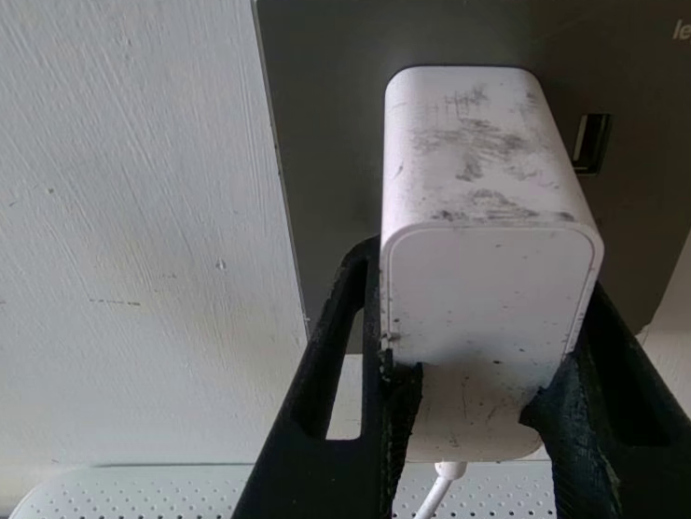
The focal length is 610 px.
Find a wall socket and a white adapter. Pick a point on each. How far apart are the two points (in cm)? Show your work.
Wall socket: pixel (639, 49), depth ≈ 10.4 cm
White adapter: pixel (490, 238), depth ≈ 8.1 cm
Gap in the image plane ≈ 4.5 cm
Depth gap = 10.4 - 8.1 = 2.3 cm
Total distance = √(gap in the image plane² + depth gap²) = √(4.5² + 2.3²) = 5.1 cm
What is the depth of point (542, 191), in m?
0.084
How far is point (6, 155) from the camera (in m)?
0.127
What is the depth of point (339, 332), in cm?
10.0
